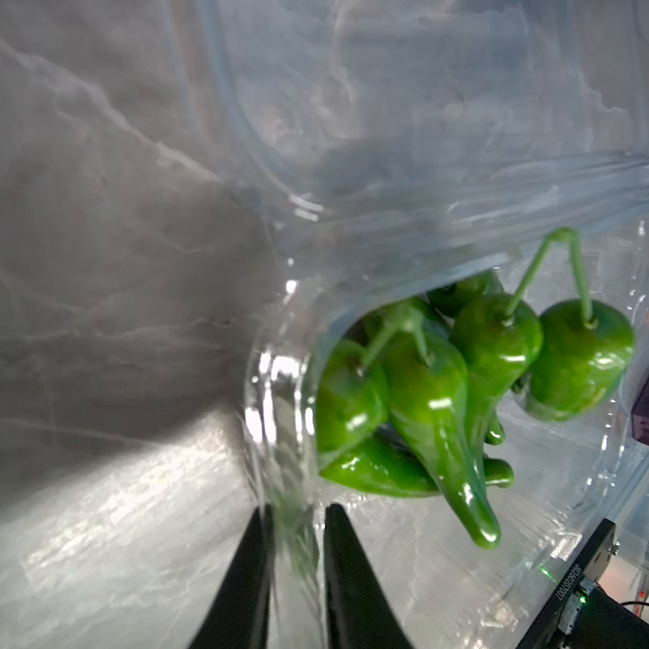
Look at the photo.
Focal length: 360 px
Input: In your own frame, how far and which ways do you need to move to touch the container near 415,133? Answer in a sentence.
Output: Seen from the gripper's frame, the fingertips reach the container near 415,133 by moving 1.6 in to the right, 3.3 in up and 3.4 in forward.
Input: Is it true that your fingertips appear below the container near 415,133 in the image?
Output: Yes.
